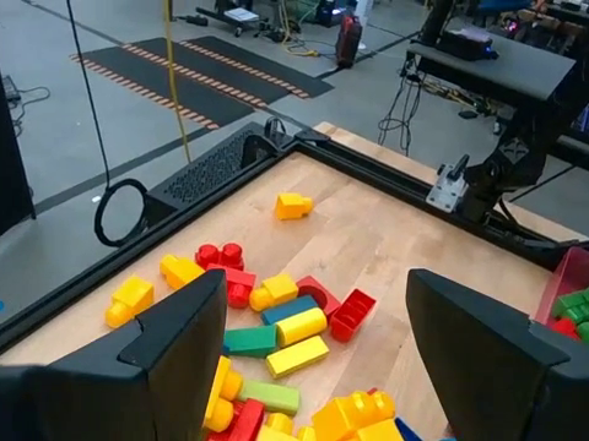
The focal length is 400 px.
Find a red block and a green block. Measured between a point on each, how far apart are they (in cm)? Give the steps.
Red block: pixel (346, 320), depth ≈ 48.7 cm
Green block: pixel (279, 397), depth ≈ 40.7 cm
Offset in the image plane ≈ 10.2 cm
Depth offset = 48.7 − 40.7 = 8.0 cm
Total distance = √(offset in the image plane² + depth offset²) = √(10.2² + 8.0²) = 13.0 cm
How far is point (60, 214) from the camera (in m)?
1.691
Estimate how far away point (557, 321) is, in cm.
54.4
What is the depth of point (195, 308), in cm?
8.2
